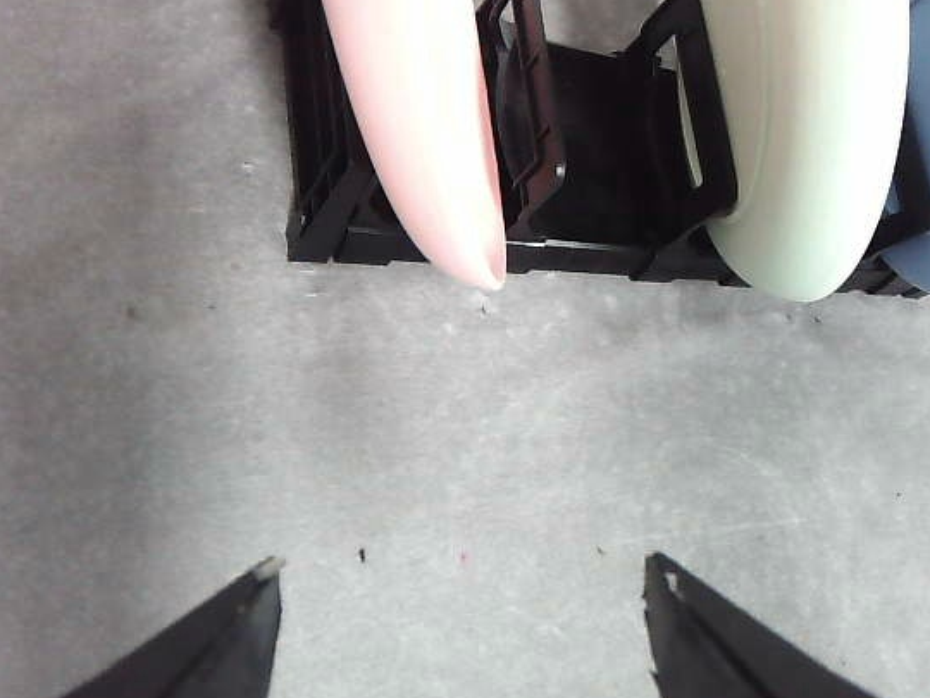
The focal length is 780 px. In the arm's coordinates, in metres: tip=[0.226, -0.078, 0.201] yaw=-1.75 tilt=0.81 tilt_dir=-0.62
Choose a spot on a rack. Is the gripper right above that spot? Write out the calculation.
Rack: pixel (589, 145)
Spot straight below the gripper: (258, 643)
Offset right in the picture ~ 0.139 m
Offset up in the picture ~ 0.238 m
Picture right, in the arm's axes = (cos(yaw), sin(yaw)) = (cos(-1.75), sin(-1.75)) = (-0.178, -0.984)
Picture up, in the arm's axes = (-sin(yaw), cos(yaw)) = (0.984, -0.178)
Move = offset right * picture right + offset up * picture up = 0.139 * (-0.178, -0.984) + 0.238 * (0.984, -0.178) = (0.209, -0.179) m
Goal = tip + move = (0.226, -0.078) + (0.209, -0.179) = (0.435, -0.257) m
Distance to move = sqrt(0.209**2 + (-0.179)**2) = 0.275 m
Lined up (within 0.02 m)? 0.275 >= 0.02, so no
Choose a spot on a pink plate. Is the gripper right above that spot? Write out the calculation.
Pink plate: pixel (417, 119)
Spot straight below the gripper: (258, 643)
Offset right in the picture ~ 0.009 m
Offset up in the picture ~ 0.131 m
Picture right, in the arm's axes = (cos(yaw), sin(yaw)) = (cos(-1.75), sin(-1.75)) = (-0.178, -0.984)
Picture up, in the arm's axes = (-sin(yaw), cos(yaw)) = (0.984, -0.178)
Move = offset right * picture right + offset up * picture up = 0.009 * (-0.178, -0.984) + 0.131 * (0.984, -0.178) = (0.127, -0.032) m
Goal = tip + move = (0.226, -0.078) + (0.127, -0.032) = (0.353, -0.110) m
Distance to move = sqrt(0.127**2 + (-0.032)**2) = 0.131 m
Lined up (within 0.02 m)? 0.131 >= 0.02, so no
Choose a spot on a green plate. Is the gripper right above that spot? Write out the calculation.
Green plate: pixel (803, 126)
Spot straight below the gripper: (258, 643)
Offset right in the picture ~ 0.137 m
Offset up in the picture ~ 0.157 m
Picture right, in the arm's axes = (cos(yaw), sin(yaw)) = (cos(-1.75), sin(-1.75)) = (-0.178, -0.984)
Picture up, in the arm's axes = (-sin(yaw), cos(yaw)) = (0.984, -0.178)
Move = offset right * picture right + offset up * picture up = 0.137 * (-0.178, -0.984) + 0.157 * (0.984, -0.178) = (0.130, -0.163) m
Goal = tip + move = (0.226, -0.078) + (0.130, -0.163) = (0.356, -0.241) m
Distance to move = sqrt(0.130**2 + (-0.163)**2) = 0.208 m
Lined up (within 0.02 m)? 0.208 >= 0.02, so no
